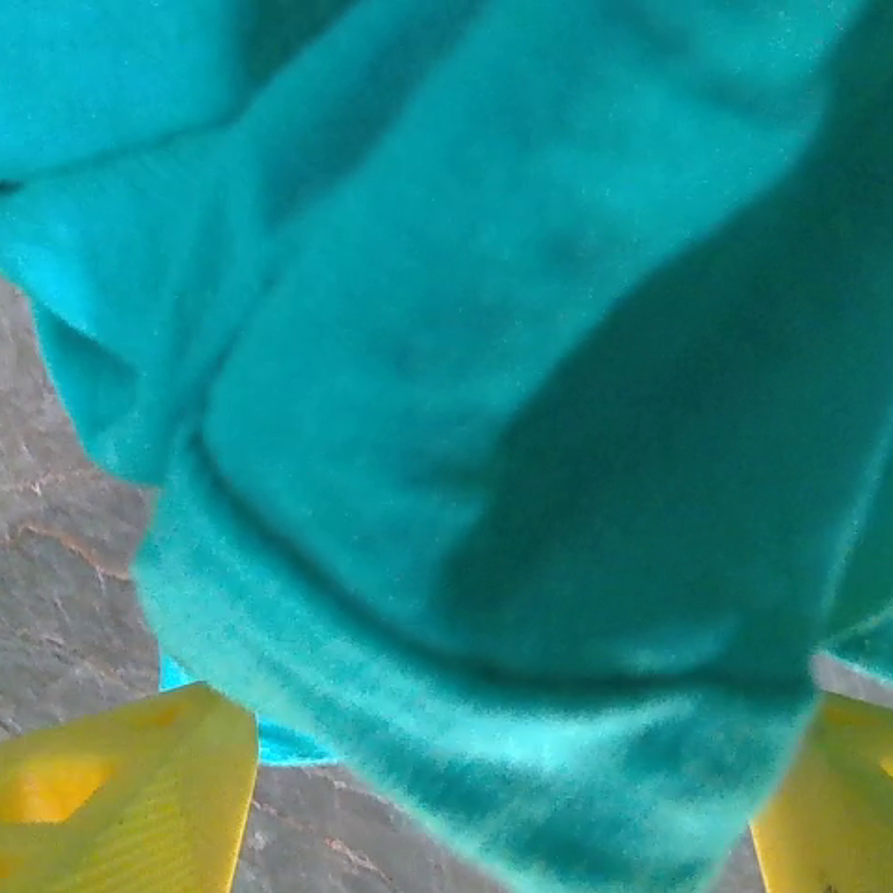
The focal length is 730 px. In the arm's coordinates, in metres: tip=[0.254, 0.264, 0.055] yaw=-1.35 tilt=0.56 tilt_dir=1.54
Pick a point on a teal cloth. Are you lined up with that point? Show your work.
Teal cloth: at (759, 326)
Spot straight below the gripper: (608, 589)
Gap right in the picture ≈ 0.025 m
Gap up in the picture ≈ 0.050 m
Picture right, in the arm's axes = (cos(yaw), sin(yaw)) = (cos(-1.35), sin(-1.35)) = (0.219, -0.976)
Picture up, in the arm's axes = (-sin(yaw), cos(yaw)) = (0.976, 0.219)
Move = gap right × picture right + gap up × picture up = 0.025 × (0.219, -0.976) + 0.050 × (0.976, 0.219) = (0.054, -0.013) m
Goal = tip + move = (0.254, 0.264) + (0.054, -0.013) = (0.308, 0.251) m
Distance to move = √(0.054² + (-0.013)²) = 0.056 m
Lined up (within 0.02 m)? 0.056 ≥ 0.02, so no
